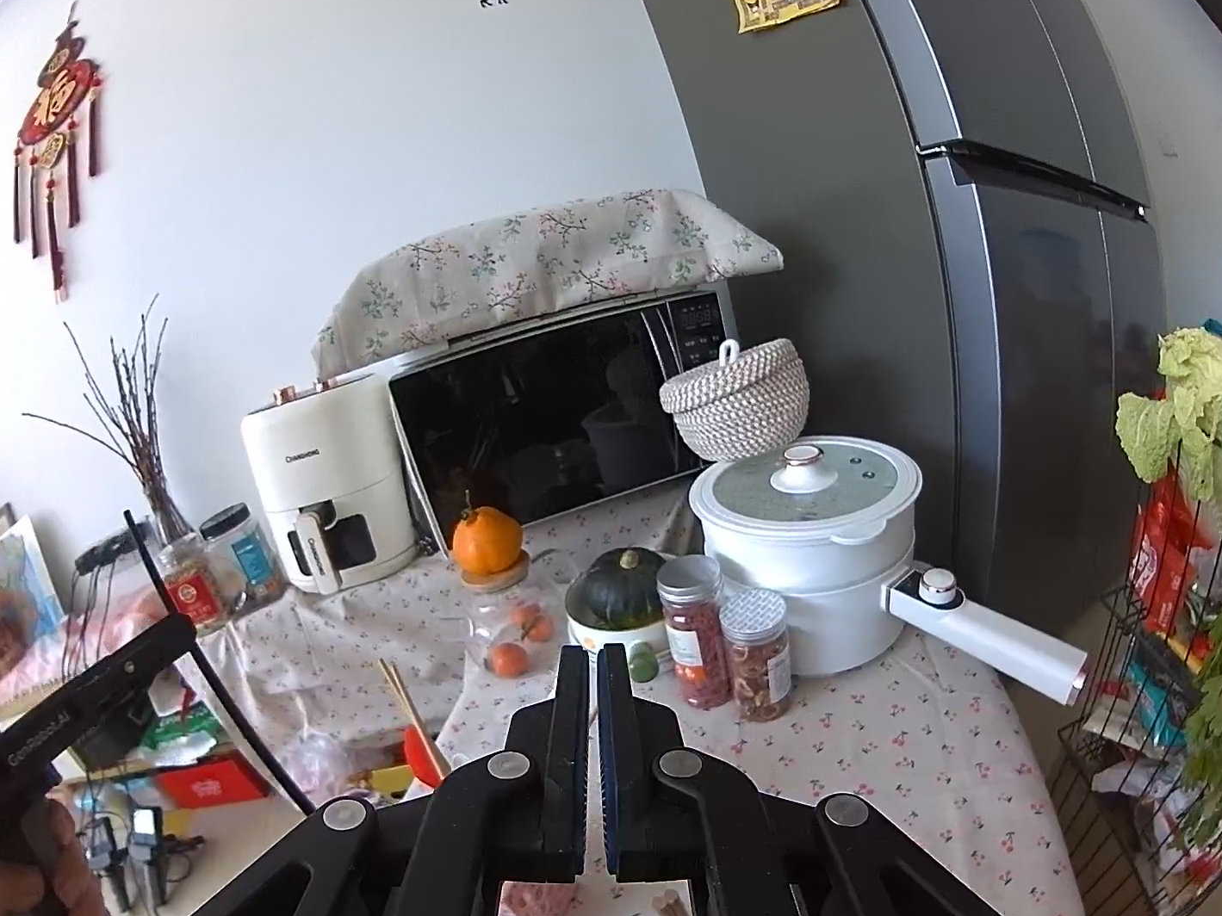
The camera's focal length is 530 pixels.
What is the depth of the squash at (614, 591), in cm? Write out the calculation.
Real size: about 9.1 cm
Opposite edges: (614, 549), (614, 630)
Apparent size = 630 - 549 = 81 px
Distance = focal length * real size / apparent size = 530 * 9.1 / 81 = 59.5 cm
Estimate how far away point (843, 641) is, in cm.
45.1
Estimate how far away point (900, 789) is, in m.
0.344
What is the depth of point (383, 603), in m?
0.735
